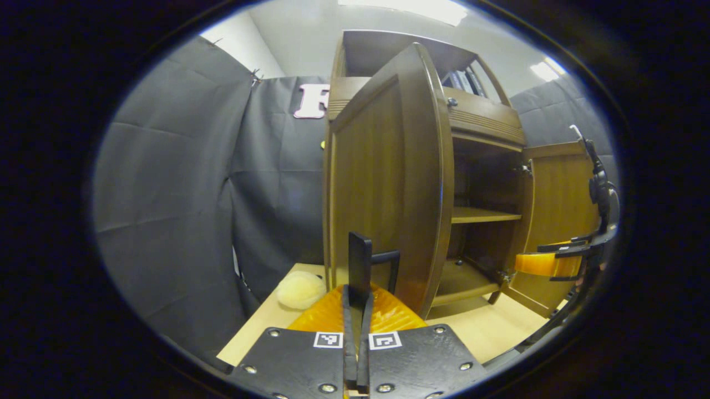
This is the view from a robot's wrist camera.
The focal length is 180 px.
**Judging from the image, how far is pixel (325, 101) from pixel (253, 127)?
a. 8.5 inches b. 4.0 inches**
a

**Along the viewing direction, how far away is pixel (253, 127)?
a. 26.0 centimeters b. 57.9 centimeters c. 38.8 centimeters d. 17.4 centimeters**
c

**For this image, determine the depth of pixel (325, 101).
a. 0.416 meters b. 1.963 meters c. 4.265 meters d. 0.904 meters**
a

